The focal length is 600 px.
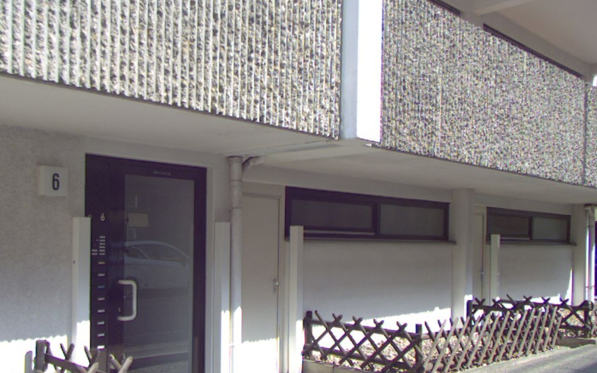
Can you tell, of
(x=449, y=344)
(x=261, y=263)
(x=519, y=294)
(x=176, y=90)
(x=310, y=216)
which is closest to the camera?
(x=176, y=90)

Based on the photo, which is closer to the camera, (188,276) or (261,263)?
(188,276)

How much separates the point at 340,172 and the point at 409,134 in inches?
85.2

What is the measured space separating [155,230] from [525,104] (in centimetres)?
432

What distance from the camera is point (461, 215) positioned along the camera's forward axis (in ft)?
31.7

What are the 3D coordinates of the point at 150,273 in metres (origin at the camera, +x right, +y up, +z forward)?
(-1.63, -0.93, 6.44)

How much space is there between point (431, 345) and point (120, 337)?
12.7ft

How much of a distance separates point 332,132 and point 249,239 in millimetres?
2164

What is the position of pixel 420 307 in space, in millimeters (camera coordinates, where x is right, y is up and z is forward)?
(1705, -1672, 8815)

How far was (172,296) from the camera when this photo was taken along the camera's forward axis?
615 centimetres

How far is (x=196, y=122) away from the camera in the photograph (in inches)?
169

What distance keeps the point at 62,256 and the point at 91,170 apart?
75 centimetres

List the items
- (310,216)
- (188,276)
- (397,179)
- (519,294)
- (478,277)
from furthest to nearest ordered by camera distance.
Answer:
(519,294), (478,277), (397,179), (310,216), (188,276)

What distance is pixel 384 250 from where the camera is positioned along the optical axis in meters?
8.24

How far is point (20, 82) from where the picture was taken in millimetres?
3134

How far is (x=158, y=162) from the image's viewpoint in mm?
5343

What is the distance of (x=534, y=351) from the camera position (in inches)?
310

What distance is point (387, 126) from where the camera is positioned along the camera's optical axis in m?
5.19

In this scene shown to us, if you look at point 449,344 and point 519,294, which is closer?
point 449,344

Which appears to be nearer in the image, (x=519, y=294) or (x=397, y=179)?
(x=397, y=179)

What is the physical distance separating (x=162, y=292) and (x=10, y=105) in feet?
10.0

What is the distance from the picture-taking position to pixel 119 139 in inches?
196

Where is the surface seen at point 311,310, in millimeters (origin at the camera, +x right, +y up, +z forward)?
(139, -1378, 6977)
